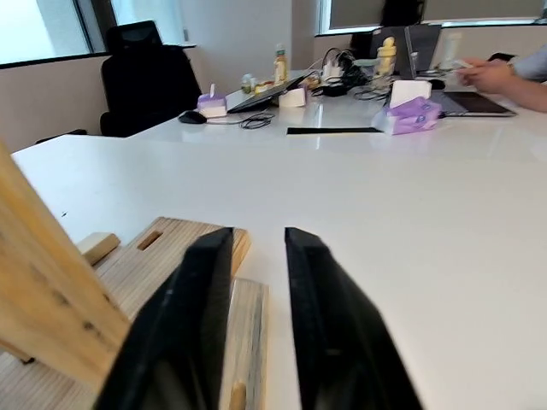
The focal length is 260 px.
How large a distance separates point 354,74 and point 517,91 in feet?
2.085

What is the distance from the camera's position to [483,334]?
220 mm

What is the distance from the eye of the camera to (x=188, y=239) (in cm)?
31.3

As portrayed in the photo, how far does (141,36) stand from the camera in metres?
1.366

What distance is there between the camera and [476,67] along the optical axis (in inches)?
34.21

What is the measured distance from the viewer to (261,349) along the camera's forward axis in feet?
0.667

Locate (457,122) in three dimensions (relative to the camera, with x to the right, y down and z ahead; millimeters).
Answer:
(513, -261, 691)

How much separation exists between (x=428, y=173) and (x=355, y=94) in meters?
0.744

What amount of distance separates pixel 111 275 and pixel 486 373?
345mm

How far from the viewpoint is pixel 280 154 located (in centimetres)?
59.1

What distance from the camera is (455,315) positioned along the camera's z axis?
237mm

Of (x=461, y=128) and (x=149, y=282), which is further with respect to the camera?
(x=461, y=128)

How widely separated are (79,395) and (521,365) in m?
0.329

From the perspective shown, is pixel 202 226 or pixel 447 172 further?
pixel 447 172

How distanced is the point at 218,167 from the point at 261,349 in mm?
422

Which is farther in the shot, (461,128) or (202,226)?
(461,128)

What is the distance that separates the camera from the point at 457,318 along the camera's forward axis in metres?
0.235

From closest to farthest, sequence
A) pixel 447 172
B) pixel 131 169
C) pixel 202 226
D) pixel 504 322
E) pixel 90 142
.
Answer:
1. pixel 504 322
2. pixel 202 226
3. pixel 447 172
4. pixel 131 169
5. pixel 90 142

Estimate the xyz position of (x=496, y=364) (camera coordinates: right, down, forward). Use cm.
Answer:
(18.0, 11.2, 20.0)

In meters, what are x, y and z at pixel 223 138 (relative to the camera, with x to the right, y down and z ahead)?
(-0.116, -0.226, 0.716)

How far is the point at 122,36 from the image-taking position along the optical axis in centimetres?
136.6

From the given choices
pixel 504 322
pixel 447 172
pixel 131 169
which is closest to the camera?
pixel 504 322

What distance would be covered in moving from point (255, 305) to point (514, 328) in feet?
0.740
